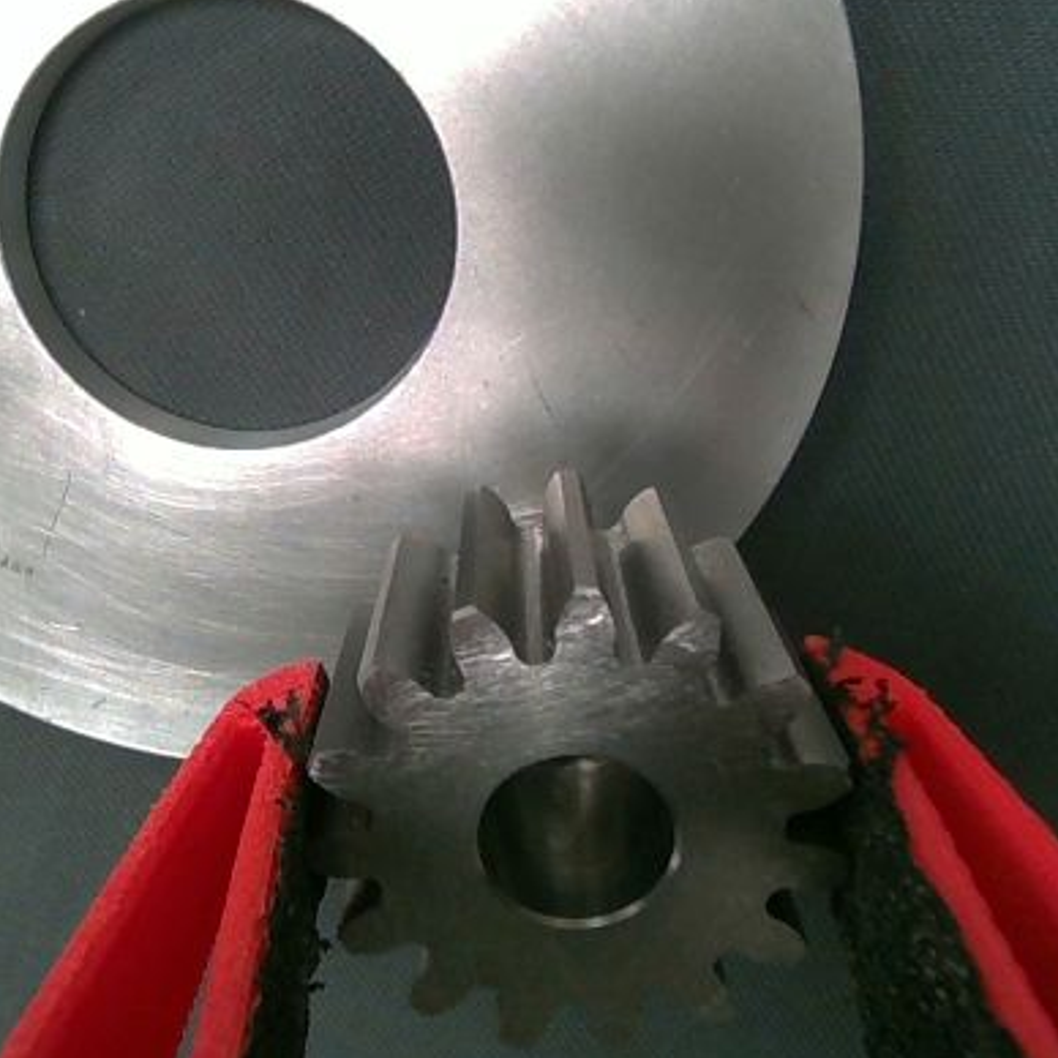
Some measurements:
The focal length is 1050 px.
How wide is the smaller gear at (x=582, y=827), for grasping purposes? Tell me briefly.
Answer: It's about 38 mm across.
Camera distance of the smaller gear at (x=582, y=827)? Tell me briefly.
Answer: 84 mm from the camera.
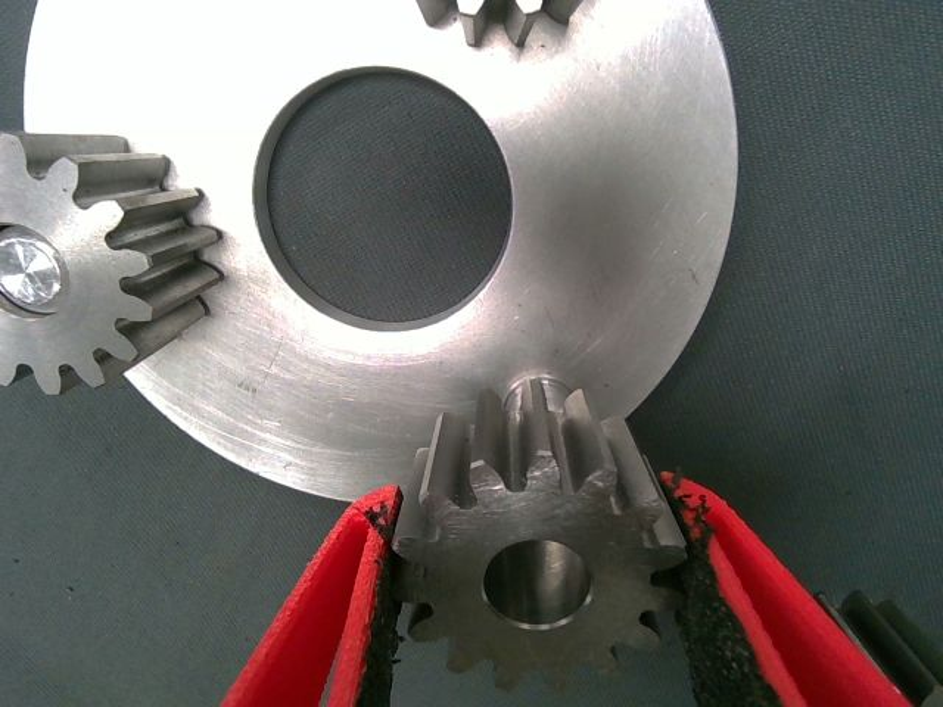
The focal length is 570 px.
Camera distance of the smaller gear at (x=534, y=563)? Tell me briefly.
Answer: 85 mm from the camera.
